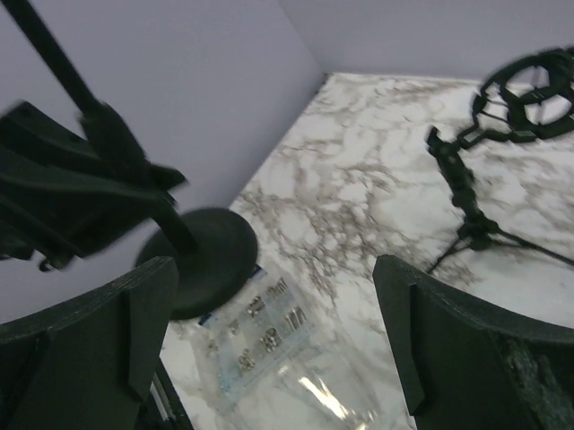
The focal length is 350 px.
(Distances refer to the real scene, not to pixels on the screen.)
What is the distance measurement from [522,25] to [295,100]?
481 millimetres

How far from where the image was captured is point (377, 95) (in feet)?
2.255

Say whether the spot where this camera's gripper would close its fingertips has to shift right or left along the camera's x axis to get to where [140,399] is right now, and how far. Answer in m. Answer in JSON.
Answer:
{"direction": "left", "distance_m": 0.042}

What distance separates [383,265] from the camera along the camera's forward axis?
0.447ft

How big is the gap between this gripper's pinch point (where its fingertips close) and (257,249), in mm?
146

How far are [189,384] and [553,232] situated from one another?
0.573 meters

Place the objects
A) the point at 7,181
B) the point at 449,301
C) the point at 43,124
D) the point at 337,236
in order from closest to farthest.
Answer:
the point at 449,301, the point at 7,181, the point at 43,124, the point at 337,236

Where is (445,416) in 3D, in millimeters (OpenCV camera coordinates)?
(38, 48, 84)

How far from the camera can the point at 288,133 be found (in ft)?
2.601

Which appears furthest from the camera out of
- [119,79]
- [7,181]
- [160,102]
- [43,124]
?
[160,102]

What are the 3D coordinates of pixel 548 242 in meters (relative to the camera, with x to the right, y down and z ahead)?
(0.294, 0.029, 0.394)

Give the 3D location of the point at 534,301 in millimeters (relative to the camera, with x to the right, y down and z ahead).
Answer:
(263, 91, 374)

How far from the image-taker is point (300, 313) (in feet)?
1.727

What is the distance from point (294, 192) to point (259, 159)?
0.189m

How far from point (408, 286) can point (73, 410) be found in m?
0.092

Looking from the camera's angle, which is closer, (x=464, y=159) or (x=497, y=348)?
(x=497, y=348)

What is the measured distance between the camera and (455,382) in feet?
0.255

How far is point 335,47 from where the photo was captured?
74.7 cm

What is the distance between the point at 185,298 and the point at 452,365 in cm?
21.8

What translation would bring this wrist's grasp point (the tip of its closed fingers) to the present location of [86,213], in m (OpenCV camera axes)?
(-0.132, -0.022, 0.089)

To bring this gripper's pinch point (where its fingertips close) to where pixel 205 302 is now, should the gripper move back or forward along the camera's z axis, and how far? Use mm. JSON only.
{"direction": "forward", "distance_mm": 112}

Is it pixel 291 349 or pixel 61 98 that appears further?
pixel 61 98

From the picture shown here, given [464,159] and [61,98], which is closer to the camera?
[464,159]

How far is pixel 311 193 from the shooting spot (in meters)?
0.653

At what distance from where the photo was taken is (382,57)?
2.229 feet

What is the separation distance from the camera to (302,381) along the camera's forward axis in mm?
478

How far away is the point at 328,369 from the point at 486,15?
0.521 m
